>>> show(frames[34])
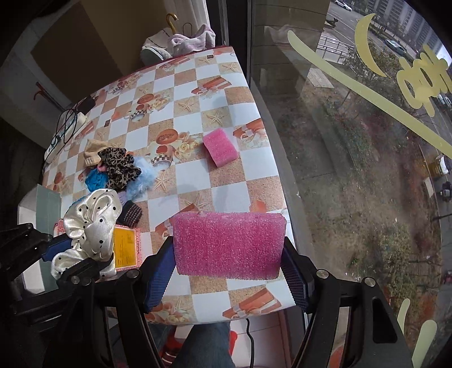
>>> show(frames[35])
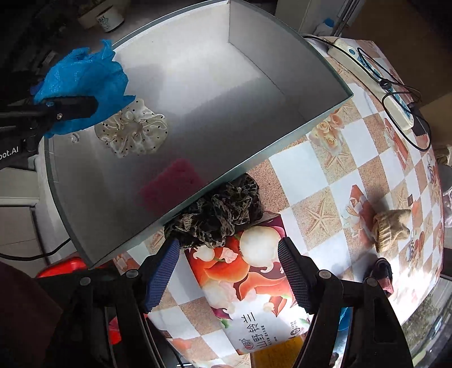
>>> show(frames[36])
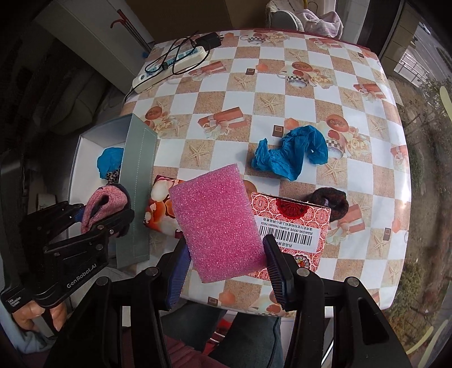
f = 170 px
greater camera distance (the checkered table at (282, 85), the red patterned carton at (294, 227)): the checkered table
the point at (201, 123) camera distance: 351 mm
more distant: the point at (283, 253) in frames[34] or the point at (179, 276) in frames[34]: the point at (179, 276) in frames[34]
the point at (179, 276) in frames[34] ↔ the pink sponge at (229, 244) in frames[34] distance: 241 mm
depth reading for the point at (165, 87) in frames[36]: 390 mm
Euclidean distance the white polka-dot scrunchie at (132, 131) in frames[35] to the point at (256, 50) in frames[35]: 202 mm
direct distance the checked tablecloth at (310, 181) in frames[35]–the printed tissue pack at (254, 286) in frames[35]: 147 mm
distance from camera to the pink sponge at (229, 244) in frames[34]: 100 mm
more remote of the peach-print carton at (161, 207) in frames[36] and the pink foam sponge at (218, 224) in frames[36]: the peach-print carton
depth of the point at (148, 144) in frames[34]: 364 mm
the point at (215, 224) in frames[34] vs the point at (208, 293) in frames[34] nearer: the point at (215, 224) in frames[34]
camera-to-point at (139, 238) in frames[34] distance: 306 mm
